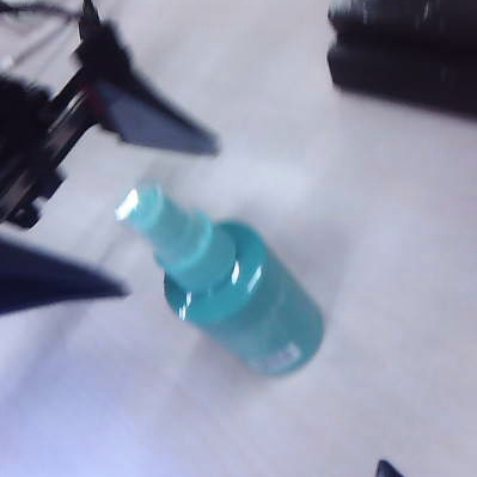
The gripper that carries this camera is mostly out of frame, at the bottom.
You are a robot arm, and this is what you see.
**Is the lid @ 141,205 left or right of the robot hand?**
left

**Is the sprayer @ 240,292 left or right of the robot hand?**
right

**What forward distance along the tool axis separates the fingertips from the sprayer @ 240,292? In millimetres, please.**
108 mm

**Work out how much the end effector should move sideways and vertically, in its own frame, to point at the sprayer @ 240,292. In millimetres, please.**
right 16 mm, down 36 mm

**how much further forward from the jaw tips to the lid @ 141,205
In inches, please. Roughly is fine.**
4 in

